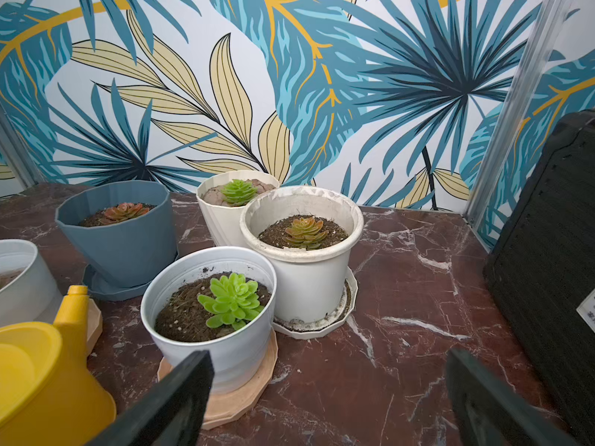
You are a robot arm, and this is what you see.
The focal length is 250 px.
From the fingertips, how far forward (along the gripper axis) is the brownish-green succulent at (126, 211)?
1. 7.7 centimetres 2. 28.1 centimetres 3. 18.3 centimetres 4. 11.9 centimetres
2. 28.1 centimetres
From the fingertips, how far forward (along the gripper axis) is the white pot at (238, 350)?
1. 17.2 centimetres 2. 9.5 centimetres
2. 9.5 centimetres
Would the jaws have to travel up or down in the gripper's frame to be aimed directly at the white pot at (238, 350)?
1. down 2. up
1. down
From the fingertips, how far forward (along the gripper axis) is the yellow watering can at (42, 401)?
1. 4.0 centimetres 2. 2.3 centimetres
1. 4.0 centimetres
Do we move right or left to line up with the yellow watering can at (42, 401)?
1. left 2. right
1. left
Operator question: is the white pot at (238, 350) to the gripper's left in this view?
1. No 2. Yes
2. Yes
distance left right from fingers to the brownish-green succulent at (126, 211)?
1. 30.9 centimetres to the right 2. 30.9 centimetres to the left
2. 30.9 centimetres to the left
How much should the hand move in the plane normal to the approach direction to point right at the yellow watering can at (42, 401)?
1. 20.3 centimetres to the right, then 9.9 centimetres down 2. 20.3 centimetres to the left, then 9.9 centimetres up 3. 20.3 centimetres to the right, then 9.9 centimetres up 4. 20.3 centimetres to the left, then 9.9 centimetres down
4. 20.3 centimetres to the left, then 9.9 centimetres down
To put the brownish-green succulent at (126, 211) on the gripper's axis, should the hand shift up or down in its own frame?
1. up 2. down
2. down
